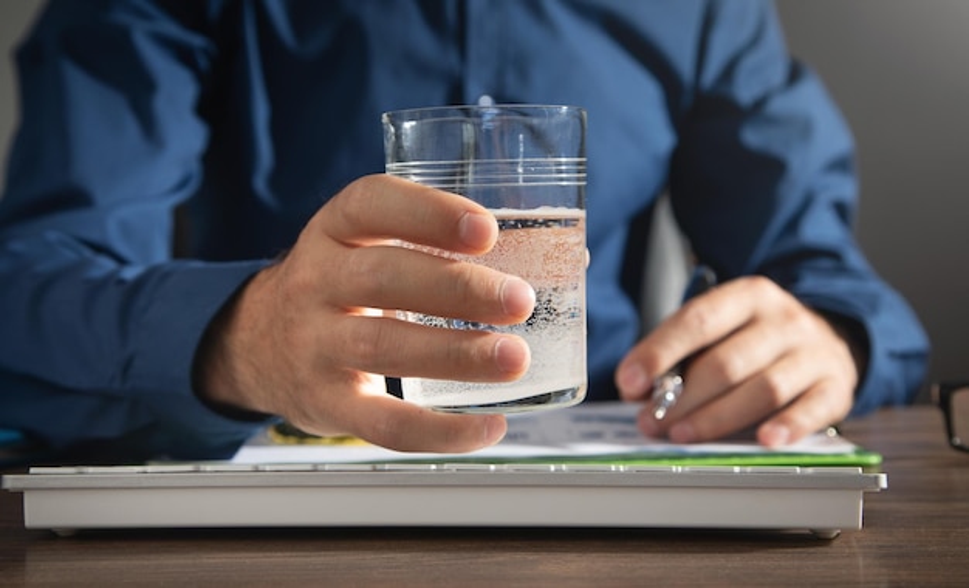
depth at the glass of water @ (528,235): 725 mm
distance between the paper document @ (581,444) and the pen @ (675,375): 170 mm
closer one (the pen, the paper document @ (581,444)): The paper document
